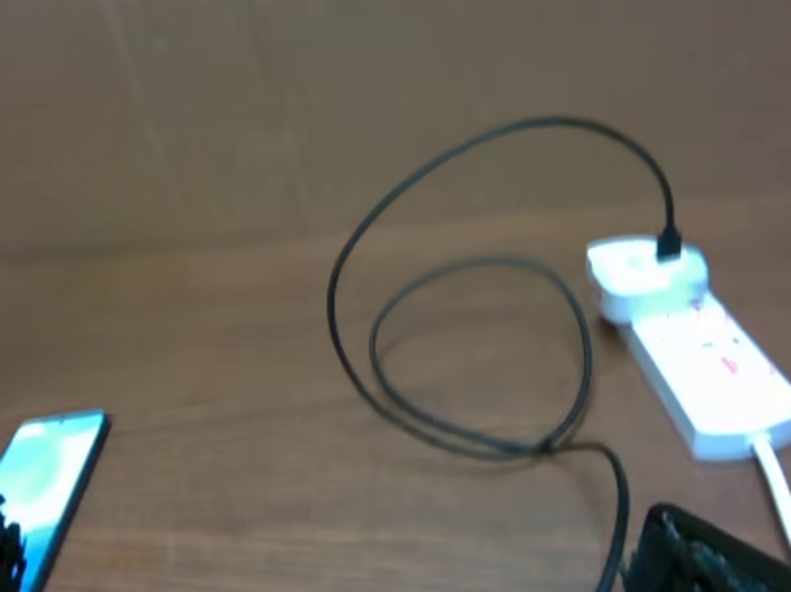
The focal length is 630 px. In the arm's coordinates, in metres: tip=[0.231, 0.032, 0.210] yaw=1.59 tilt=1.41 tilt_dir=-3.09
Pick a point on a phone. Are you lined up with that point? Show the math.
Phone: at (45, 463)
Where the gripper would land if lowered vertically: below the picture
Gap right in the picture ≈ -0.249 m
Gap up in the picture ≈ 0.241 m
Picture right, in the arm's axes = (cos(yaw), sin(yaw)) = (cos(1.59), sin(1.59)) = (-0.019, 1.000)
Picture up, in the arm's axes = (-sin(yaw), cos(yaw)) = (-1.000, -0.019)
Move = gap right × picture right + gap up × picture up = -0.249 × (-0.019, 1.000) + 0.241 × (-1.000, -0.019) = (-0.236, -0.254) m
New position = tip + move = (0.231, 0.032) + (-0.236, -0.254) = (-0.005, -0.222) m
Distance to move = √((-0.236)² + (-0.254)²) = 0.347 m
Lined up (within 0.02 m)? 0.347 ≥ 0.02, so no
